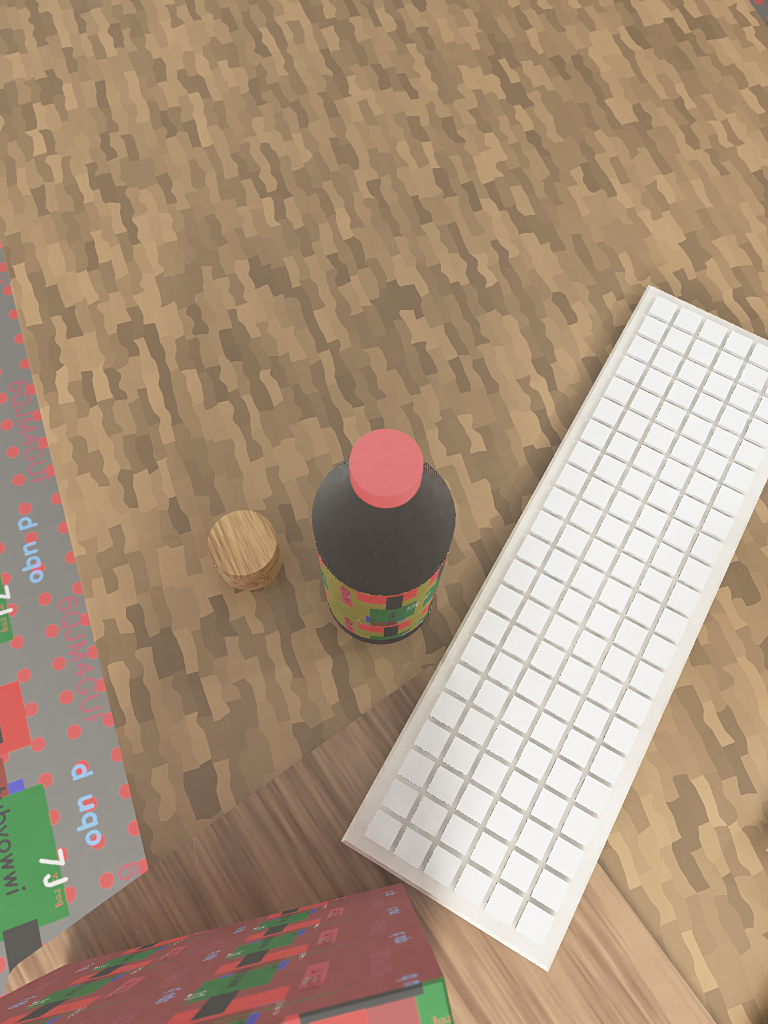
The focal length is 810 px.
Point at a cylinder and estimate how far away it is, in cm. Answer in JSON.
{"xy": [245, 549], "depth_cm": 49.3}
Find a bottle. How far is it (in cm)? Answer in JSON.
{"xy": [382, 537], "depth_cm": 35.5}
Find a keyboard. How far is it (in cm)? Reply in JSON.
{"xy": [578, 634], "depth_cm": 49.8}
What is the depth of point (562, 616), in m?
0.501
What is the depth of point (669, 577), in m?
0.511
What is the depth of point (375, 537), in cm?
35.5
